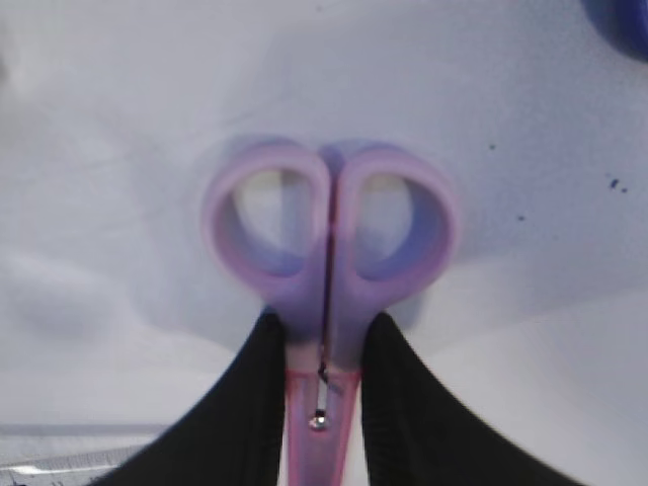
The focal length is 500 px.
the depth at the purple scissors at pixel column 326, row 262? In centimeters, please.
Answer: ~10.5 centimeters
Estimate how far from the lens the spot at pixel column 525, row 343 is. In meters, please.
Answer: ~0.121 meters
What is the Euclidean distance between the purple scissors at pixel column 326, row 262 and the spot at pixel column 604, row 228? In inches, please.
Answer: ~2.3 inches
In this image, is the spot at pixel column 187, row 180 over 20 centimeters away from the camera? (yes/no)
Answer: No
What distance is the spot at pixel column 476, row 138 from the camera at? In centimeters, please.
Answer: ~9.6 centimeters
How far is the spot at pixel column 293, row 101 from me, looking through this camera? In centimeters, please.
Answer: ~9.2 centimeters
